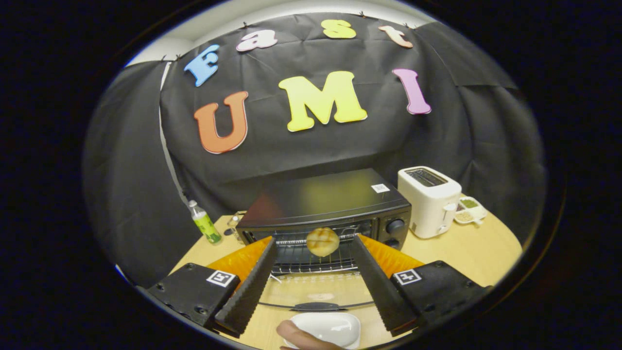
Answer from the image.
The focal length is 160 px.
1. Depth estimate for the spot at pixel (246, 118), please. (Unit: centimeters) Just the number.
60.5
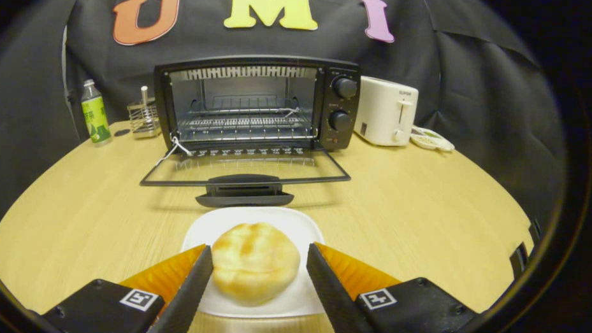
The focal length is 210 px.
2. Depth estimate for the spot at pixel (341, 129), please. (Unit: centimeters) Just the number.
33.2
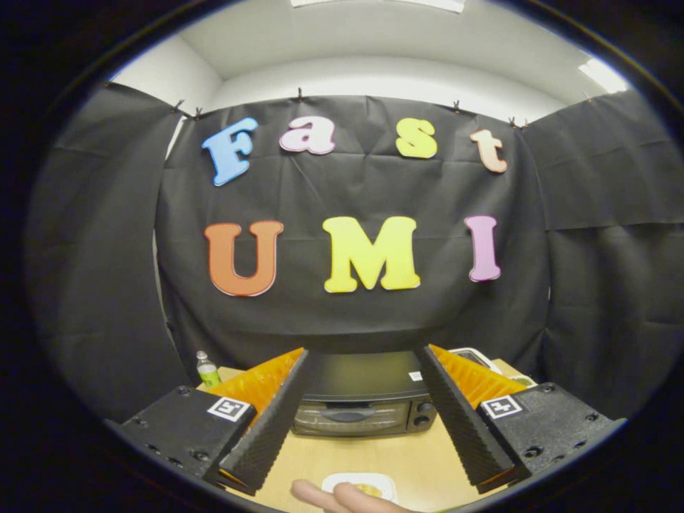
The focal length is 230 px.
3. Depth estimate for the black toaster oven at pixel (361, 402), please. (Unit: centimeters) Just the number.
35.1
